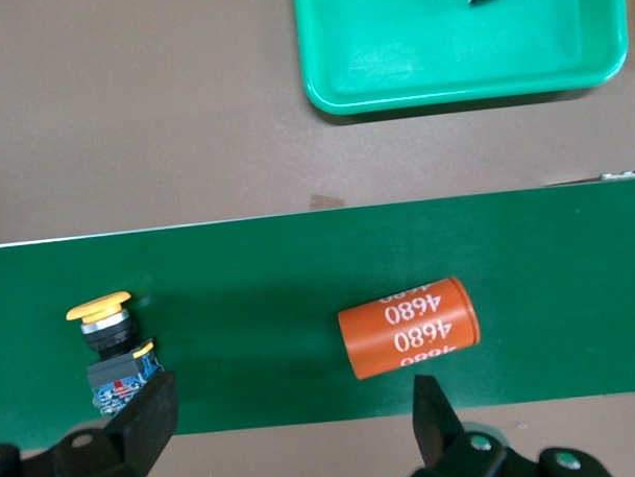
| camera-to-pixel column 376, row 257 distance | 277 mm |
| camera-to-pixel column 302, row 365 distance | 284 mm |
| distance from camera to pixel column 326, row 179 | 345 mm |
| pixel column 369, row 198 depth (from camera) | 345 mm |
